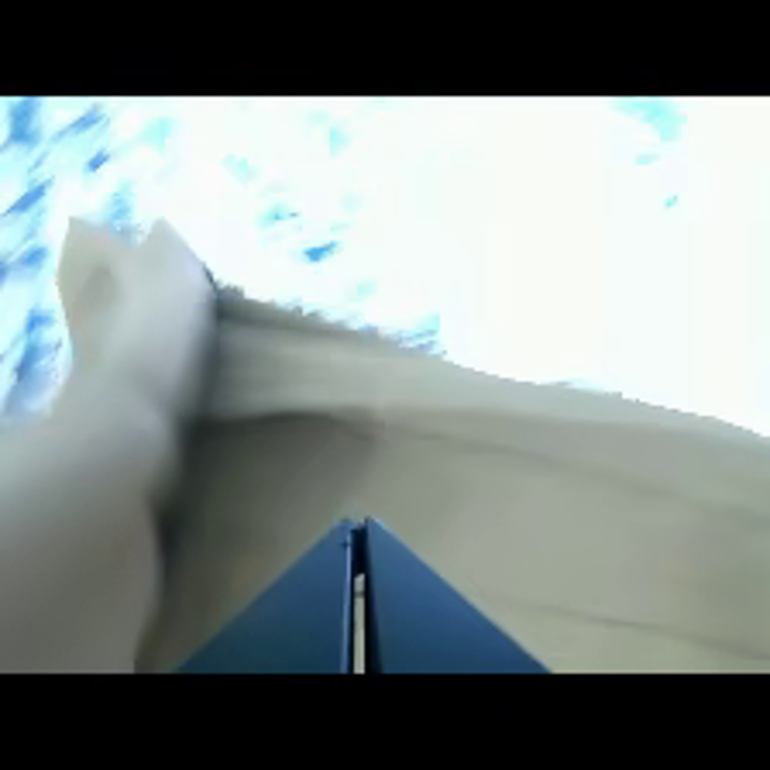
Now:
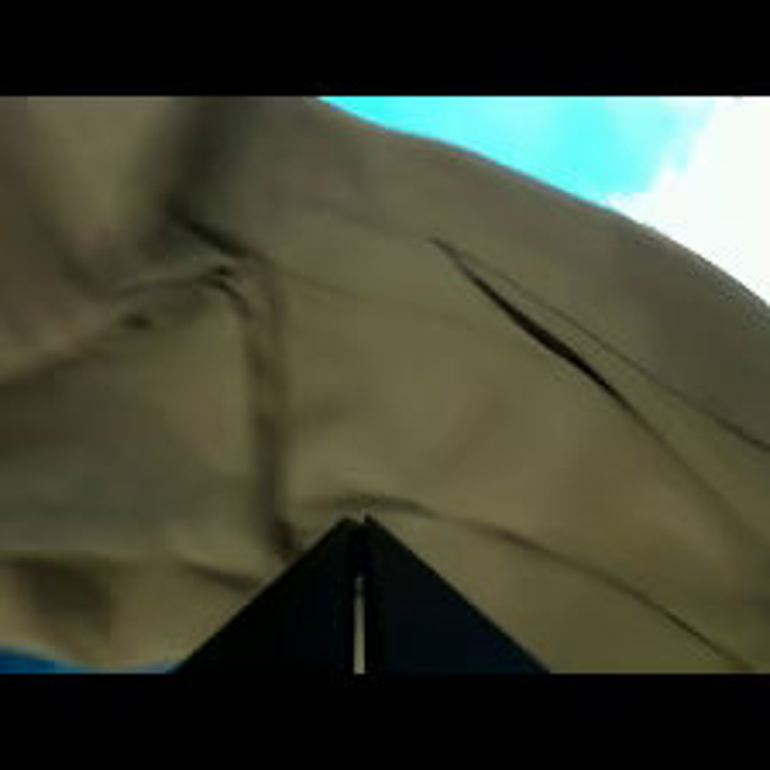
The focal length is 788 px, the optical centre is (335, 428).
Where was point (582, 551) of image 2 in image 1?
out of view
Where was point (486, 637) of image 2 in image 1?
on the gripper
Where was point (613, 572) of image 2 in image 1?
out of view
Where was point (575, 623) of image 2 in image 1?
out of view
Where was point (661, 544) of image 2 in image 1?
out of view
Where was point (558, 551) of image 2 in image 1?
out of view
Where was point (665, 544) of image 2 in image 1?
out of view
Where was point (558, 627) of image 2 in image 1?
out of view
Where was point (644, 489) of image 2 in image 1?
out of view
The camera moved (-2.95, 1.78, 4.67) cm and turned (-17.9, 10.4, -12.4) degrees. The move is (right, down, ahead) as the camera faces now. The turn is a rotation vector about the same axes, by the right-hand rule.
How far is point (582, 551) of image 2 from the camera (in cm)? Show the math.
In image 1: out of view, so can't triangulate
Depth ≈ 30.5 cm
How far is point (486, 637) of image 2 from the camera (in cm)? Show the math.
In image 1: it moves with the camera, so can't triangulate
Depth ≈ 11.2 cm
